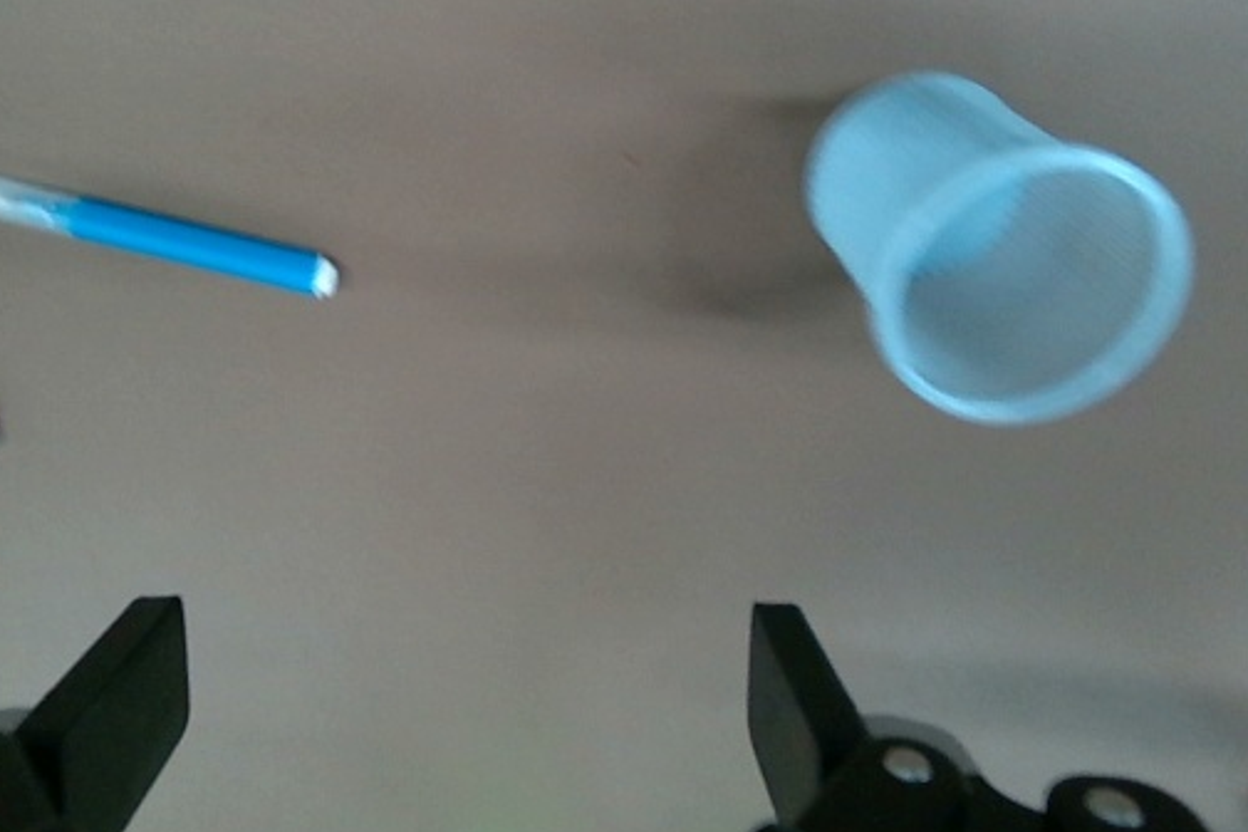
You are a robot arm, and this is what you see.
longest extent of the pale blue cup - 12.9 cm
the pale blue cup measured width - 8.5 cm
nearer the camera, the table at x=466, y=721 or the pale blue cup - the pale blue cup
range the table to the pale blue cup at x=1009, y=256 - 34.8 cm
